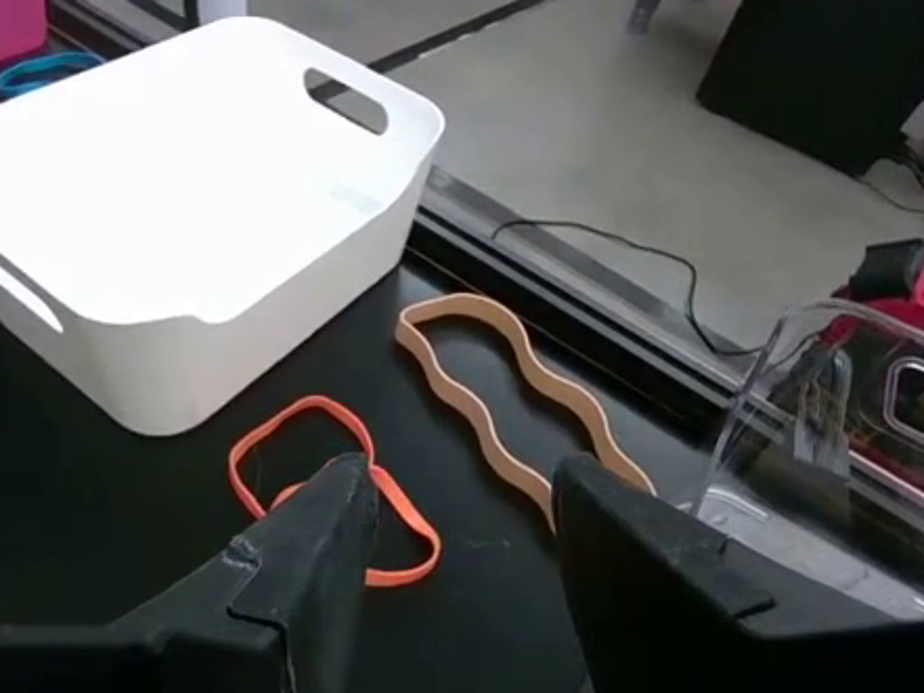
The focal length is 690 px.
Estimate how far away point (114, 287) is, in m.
0.32
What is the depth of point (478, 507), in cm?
28.5
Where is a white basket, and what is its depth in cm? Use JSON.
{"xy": [172, 210], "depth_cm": 35.1}
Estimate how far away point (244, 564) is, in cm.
6.8
